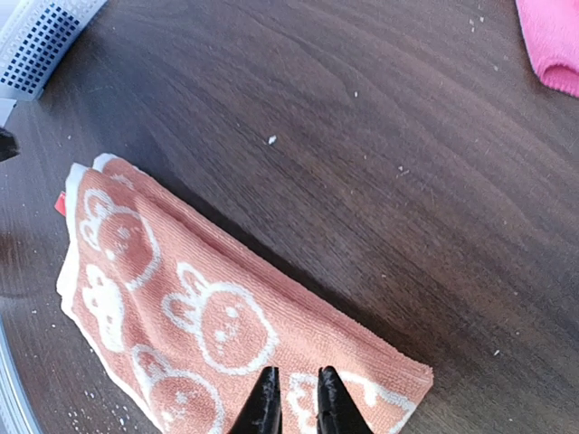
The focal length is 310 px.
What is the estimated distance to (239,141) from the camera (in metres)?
0.177

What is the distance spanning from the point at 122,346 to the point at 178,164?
0.125 metres

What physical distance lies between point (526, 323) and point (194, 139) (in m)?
0.215

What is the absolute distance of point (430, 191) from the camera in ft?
0.441

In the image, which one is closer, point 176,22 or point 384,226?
point 384,226

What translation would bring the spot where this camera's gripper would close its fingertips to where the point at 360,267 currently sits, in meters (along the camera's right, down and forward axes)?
(0.029, -0.030, 0.047)

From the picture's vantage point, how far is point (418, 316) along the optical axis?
12.5cm

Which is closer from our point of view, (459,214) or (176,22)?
(459,214)

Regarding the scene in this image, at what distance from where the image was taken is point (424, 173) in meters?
0.137

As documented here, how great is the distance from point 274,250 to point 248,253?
1.3cm

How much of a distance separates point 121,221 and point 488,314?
0.197 meters

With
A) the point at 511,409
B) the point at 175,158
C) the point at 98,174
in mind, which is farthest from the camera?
the point at 175,158

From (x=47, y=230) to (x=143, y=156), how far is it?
161 millimetres

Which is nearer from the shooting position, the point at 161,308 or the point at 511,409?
the point at 511,409

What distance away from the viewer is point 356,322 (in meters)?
0.134

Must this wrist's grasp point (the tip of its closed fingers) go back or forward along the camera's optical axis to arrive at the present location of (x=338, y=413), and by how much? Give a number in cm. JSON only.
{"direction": "back", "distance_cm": 2.8}

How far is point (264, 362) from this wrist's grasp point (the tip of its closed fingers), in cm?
4.9

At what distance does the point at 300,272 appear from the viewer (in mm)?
148

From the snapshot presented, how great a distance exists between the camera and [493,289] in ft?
0.378

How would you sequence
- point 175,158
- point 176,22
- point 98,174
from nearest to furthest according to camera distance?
point 98,174 < point 175,158 < point 176,22

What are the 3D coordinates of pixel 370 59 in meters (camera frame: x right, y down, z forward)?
(0.044, -0.091, 0.159)

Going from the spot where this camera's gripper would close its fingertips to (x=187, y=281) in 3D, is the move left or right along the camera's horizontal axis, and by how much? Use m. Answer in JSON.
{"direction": "left", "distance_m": 0.060}

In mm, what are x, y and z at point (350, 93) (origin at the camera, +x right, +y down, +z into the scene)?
(31, -67, 159)

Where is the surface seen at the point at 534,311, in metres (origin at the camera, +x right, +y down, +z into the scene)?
(0.110, 0.044, 0.106)

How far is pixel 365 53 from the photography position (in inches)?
6.33

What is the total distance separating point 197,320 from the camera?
0.502 ft

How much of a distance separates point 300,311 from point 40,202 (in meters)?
0.325
